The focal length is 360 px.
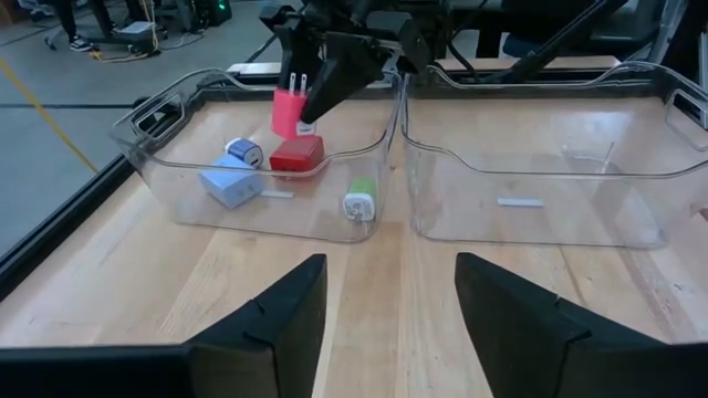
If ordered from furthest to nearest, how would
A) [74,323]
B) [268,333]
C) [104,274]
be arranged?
[104,274], [74,323], [268,333]

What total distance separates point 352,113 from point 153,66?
3644mm

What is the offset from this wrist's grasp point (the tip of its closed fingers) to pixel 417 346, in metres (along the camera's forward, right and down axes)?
(0.148, 0.034, 0.085)

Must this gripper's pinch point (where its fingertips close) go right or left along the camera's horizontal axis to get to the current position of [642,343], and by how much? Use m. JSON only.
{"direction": "right", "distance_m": 0.035}

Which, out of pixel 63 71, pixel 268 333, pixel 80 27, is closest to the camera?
pixel 268 333

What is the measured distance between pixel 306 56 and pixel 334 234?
16.5 centimetres

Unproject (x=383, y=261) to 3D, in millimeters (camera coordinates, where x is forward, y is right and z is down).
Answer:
(320, 23, 53)

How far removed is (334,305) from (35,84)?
14.141ft

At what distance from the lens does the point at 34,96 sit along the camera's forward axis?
3034 mm

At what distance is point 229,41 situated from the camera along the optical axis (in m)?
3.865

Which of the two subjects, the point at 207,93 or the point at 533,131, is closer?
the point at 533,131

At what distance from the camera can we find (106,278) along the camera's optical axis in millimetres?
328

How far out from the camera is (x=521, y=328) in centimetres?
7.1

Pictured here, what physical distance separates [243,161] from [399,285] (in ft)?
0.784

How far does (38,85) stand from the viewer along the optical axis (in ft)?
10.545

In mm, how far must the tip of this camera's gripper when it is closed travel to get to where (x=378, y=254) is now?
219

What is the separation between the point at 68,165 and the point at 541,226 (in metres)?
2.661

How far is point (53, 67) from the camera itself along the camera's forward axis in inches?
140.60

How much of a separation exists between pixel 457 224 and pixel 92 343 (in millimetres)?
313

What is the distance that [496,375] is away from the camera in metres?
0.082

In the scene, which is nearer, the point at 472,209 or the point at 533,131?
the point at 472,209

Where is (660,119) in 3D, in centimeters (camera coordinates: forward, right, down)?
(35.0, 30.0, -8.2)

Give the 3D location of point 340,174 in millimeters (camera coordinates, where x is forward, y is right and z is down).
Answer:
(288, -13, -23)

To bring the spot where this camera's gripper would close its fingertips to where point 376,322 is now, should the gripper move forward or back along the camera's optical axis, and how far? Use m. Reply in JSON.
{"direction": "forward", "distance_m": 0.165}

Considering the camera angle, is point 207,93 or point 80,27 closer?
point 207,93

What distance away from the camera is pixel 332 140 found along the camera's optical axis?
1.588ft

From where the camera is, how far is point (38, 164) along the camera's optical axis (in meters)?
2.180
